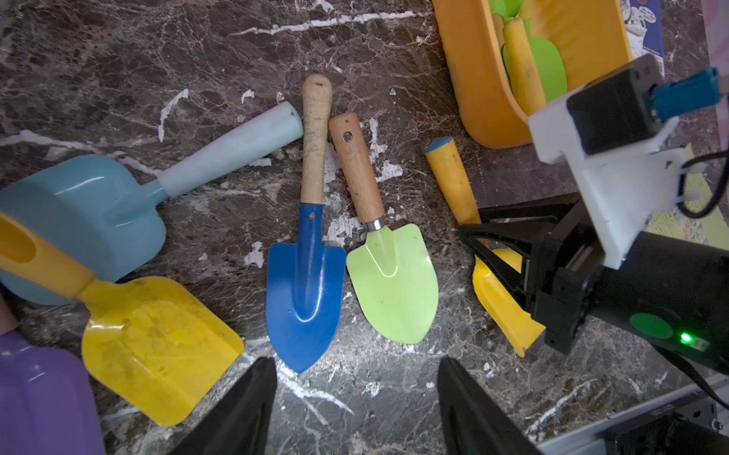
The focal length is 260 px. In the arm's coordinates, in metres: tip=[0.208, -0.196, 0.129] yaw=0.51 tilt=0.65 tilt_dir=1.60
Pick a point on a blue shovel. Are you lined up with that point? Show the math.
Blue shovel: at (305, 286)
Spot straight below the gripper: (308, 308)
Error right in the image ≈ -0.003 m
Error up in the image ≈ 0.017 m
Image right, in the arm's axes = (cos(yaw), sin(yaw)) = (cos(0.51), sin(0.51)) = (0.873, 0.488)
Image up, in the arm's axes = (-sin(yaw), cos(yaw)) = (-0.488, 0.873)
Move = error right × image right + error up × image up = -0.003 × (0.873, 0.488) + 0.017 × (-0.488, 0.873) = (-0.011, 0.013) m
Target = tip + move = (0.208, -0.196) + (-0.011, 0.013) = (0.197, -0.183) m
Distance to move = √((-0.011)² + 0.013²) = 0.017 m
Lined up (within 0.02 m)? 0.017 < 0.02, so yes
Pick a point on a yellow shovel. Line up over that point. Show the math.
Yellow shovel: at (160, 348)
Spot straight below the gripper: (308, 308)
Error right in the image ≈ -0.100 m
Error up in the image ≈ -0.020 m
Image right, in the arm's axes = (cos(yaw), sin(yaw)) = (cos(0.51), sin(0.51)) = (0.873, 0.488)
Image up, in the arm's axes = (-sin(yaw), cos(yaw)) = (-0.488, 0.873)
Move = error right × image right + error up × image up = -0.100 × (0.873, 0.488) + (-0.020) × (-0.488, 0.873) = (-0.078, -0.066) m
Target = tip + move = (0.208, -0.196) + (-0.078, -0.066) = (0.130, -0.262) m
Distance to move = √((-0.078)² + (-0.066)²) = 0.102 m
Lined up before the move (within 0.02 m)? 0.102 ≥ 0.02, so no
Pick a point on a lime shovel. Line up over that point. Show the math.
Lime shovel: at (388, 266)
Spot straight below the gripper: (308, 308)
Error right in the image ≈ 0.068 m
Error up in the image ≈ 0.030 m
Image right, in the arm's axes = (cos(yaw), sin(yaw)) = (cos(0.51), sin(0.51)) = (0.873, 0.488)
Image up, in the arm's axes = (-sin(yaw), cos(yaw)) = (-0.488, 0.873)
Move = error right × image right + error up × image up = 0.068 × (0.873, 0.488) + 0.030 × (-0.488, 0.873) = (0.045, 0.059) m
Target = tip + move = (0.208, -0.196) + (0.045, 0.059) = (0.253, -0.137) m
Distance to move = √(0.045² + 0.059²) = 0.074 m
Lined up before the move (within 0.02 m)? 0.074 ≥ 0.02, so no
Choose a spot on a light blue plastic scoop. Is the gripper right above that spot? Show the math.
Light blue plastic scoop: at (82, 203)
Spot straight below the gripper: (308, 308)
Error right in the image ≈ -0.144 m
Error up in the image ≈ 0.072 m
Image right, in the arm's axes = (cos(yaw), sin(yaw)) = (cos(0.51), sin(0.51)) = (0.873, 0.488)
Image up, in the arm's axes = (-sin(yaw), cos(yaw)) = (-0.488, 0.873)
Move = error right × image right + error up × image up = -0.144 × (0.873, 0.488) + 0.072 × (-0.488, 0.873) = (-0.161, -0.007) m
Target = tip + move = (0.208, -0.196) + (-0.161, -0.007) = (0.047, -0.203) m
Distance to move = √((-0.161)² + (-0.007)²) = 0.161 m
Lined up (within 0.02 m)? 0.161 ≥ 0.02, so no
